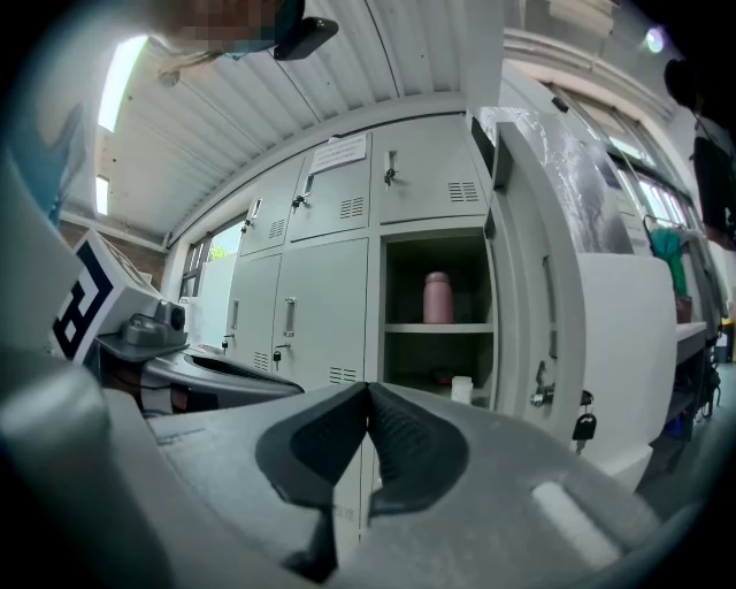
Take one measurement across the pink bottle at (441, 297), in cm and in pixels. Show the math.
Real size ≈ 7.3 cm
Opposite edges: (423, 297), (452, 297)
Apparent size = 452 - 423 = 29 px
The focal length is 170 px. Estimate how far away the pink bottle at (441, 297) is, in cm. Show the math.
Distance from the camera = focal length · real size / apparent size = 170 · 7.3 / 29 = 42.8 cm
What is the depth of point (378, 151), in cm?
46.7
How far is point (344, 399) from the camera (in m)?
0.085
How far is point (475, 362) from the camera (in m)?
0.587
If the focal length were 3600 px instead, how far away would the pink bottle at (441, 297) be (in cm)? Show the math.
Distance from the camera = focal length · real size / apparent size = 3600 · 7.3 / 29 = 906.2 cm
